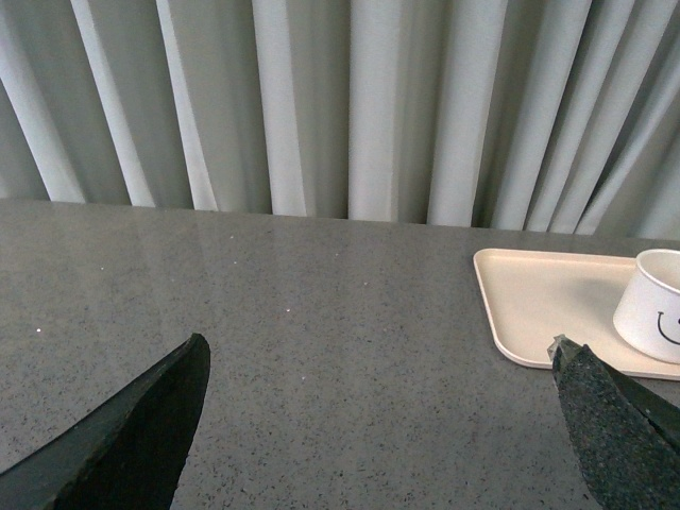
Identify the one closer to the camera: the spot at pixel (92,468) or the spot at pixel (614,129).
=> the spot at pixel (92,468)
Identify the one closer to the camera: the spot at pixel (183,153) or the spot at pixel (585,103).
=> the spot at pixel (585,103)
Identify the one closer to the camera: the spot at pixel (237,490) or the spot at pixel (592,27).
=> the spot at pixel (237,490)
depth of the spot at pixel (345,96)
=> 0.626 m
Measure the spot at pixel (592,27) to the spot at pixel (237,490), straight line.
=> 0.629 m
